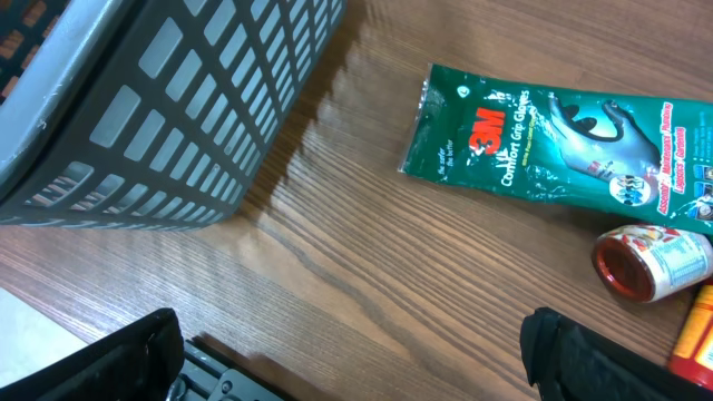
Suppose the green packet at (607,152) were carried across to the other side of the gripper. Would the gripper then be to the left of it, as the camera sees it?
no

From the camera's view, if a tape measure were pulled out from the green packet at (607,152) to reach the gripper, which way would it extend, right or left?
left

